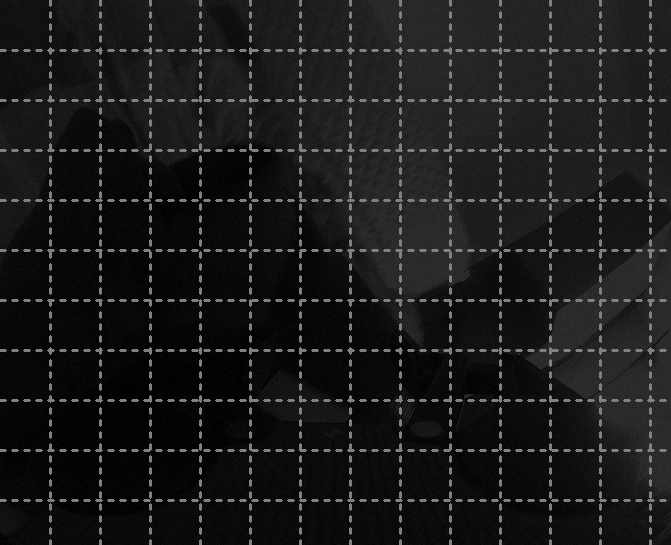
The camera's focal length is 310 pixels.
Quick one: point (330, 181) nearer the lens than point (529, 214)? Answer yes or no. yes
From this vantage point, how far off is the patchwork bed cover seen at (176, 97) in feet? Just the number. 1.3
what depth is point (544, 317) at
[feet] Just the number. 4.6
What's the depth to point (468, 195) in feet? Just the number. 4.4
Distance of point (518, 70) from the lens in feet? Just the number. 3.2
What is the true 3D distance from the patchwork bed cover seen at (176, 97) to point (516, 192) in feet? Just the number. 4.9
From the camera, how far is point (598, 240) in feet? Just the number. 4.1
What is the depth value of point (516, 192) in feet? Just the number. 4.5
